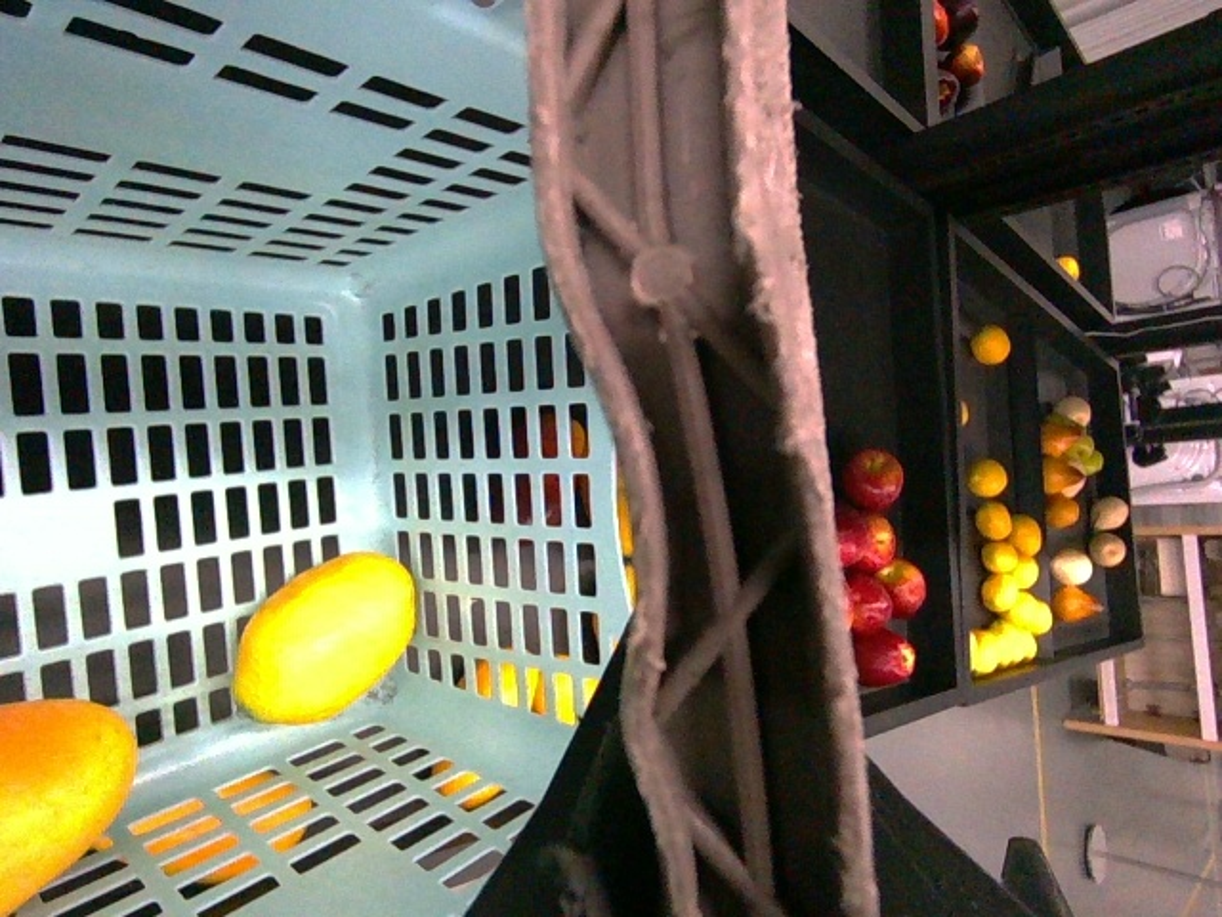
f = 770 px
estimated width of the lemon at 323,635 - 57 mm
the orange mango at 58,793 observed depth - 229 mm
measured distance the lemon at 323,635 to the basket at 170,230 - 161 mm
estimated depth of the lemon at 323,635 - 306 mm
